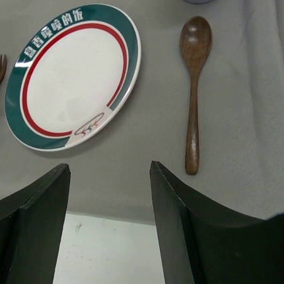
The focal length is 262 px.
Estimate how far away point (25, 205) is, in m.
0.086
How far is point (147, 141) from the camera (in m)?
0.263
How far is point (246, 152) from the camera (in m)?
0.218
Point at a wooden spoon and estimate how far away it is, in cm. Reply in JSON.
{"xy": [194, 93], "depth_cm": 24.7}
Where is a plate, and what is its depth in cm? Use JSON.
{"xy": [71, 73], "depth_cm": 33.7}
